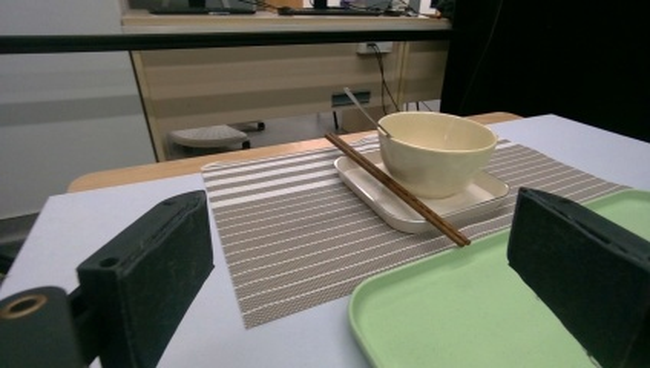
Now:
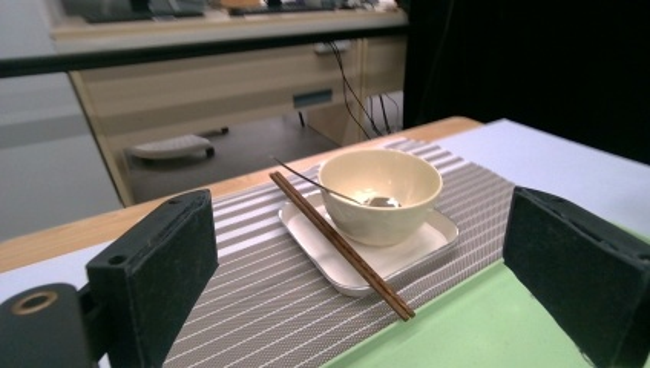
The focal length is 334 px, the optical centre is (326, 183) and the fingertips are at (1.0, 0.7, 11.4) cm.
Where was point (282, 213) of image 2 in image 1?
[338, 164]
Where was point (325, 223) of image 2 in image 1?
[381, 172]
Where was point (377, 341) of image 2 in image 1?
[434, 262]
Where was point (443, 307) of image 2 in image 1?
[495, 246]
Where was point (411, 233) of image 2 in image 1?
[464, 185]
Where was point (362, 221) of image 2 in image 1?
[419, 168]
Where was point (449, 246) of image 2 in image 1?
[501, 200]
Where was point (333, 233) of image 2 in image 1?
[389, 179]
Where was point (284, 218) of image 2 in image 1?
[340, 168]
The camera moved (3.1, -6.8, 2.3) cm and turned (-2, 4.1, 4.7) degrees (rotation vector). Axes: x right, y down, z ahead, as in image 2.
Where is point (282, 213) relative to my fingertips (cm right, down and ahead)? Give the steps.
Same point in image 1: (338, 164)
Lens distortion: small
Corrected for the turn = (338, 164) rotated by (2, -4.1, -4.7) degrees = (312, 152)
Parallax in y = 152 - 213 = -61 px
Pixels from centre = 152 - 183 = -31 px
Depth = (focal length * move down - pixels from centre * move ahead) / parallax = (334 * (-6.8) - (-31) * 2.3) / (-61) = (-2271.2 - (-71.3)) / (-61) = -2199.9 / (-61) = 36.1 cm
Right of the camera = (x - centre x) * depth / focal length = (282 - 326) * 36.1 / 334 = -4.8 cm
Down from the camera = (y - centre y) * depth / focal length = (213 - 183) * 36.1 / 334 = 3.2 cm
Offset = (right, down, depth) - fingertips = (-4.8, 3.2, 36.1) - (1.0, 0.7, 11.4) = (-5.8, 2.5, 24.7) cm
If I closed now, would that point be between the fingertips? no
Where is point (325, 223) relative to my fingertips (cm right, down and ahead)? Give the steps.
Same point in image 1: (381, 172)
Lens distortion: small
Corrected for the turn = (381, 172) rotated by (2, -4.1, -4.7) degrees = (355, 157)
Parallax in y = 157 - 223 = -66 px
Pixels from centre = 157 - 183 = -26 px
Depth = (focal length * move down - pixels from centre * move ahead) / parallax = (334 * (-6.8) - (-26) * 2.3) / (-66) = (-2271.2 - (-59.8)) / (-66) = -2211.4 / (-66) = 33.5 cm
Right of the camera ~ 0.0 cm
Down from the camera ~ 3.9 cm
Offset = (right, down, depth) - fingertips = (0.0, 3.9, 33.5) - (1.0, 0.7, 11.4) = (-1.0, 3.2, 22.1) cm
If I closed now, would that point be between the fingertips? no
